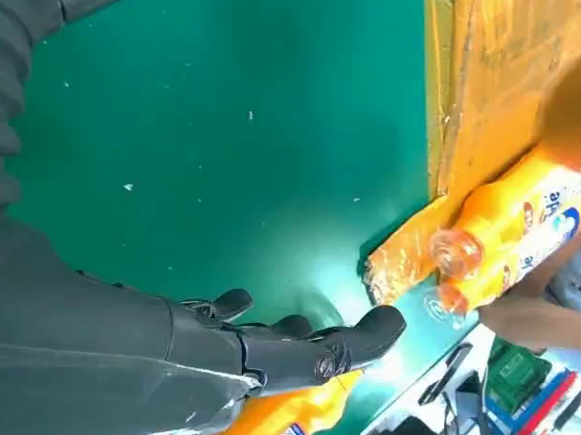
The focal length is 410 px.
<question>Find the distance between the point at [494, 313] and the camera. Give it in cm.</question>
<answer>76.6</answer>
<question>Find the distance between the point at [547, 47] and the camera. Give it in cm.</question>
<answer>42.6</answer>
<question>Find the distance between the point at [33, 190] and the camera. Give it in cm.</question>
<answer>21.8</answer>
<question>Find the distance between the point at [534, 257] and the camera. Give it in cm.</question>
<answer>56.6</answer>
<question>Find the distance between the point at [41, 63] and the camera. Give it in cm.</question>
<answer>19.2</answer>
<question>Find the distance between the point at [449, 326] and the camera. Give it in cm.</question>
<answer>75.1</answer>
